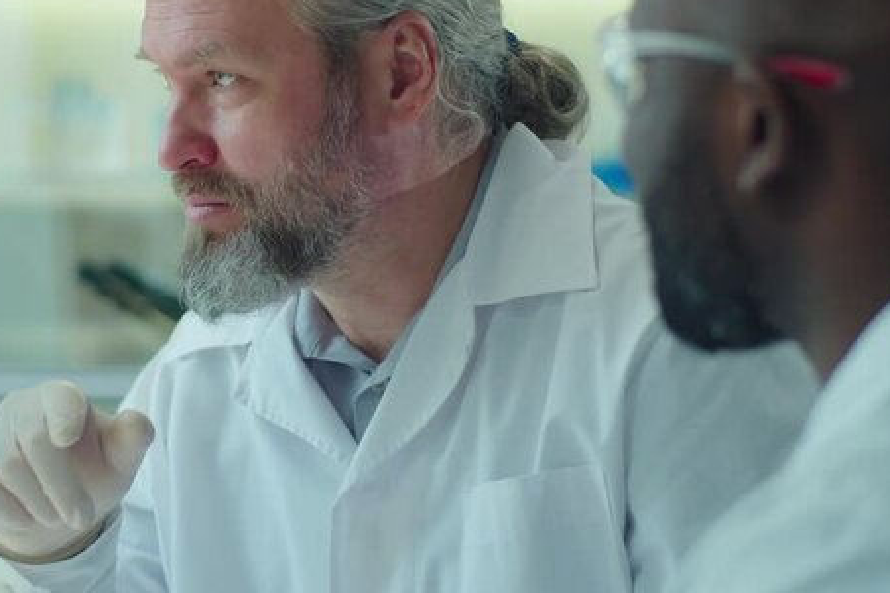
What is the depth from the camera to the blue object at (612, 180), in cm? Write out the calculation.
Opposite edges: (596, 160), (632, 196)
True size across the line of sight ≈ 4.2 cm
Size in the image = √((632 − 596)² + (196 − 160)²) = 51 px
Focal length ≈ 2900 px
Distance from the camera = focal length × true size ÷ size in the image = 2900 × 4.2 ÷ 51 = 238.8 cm
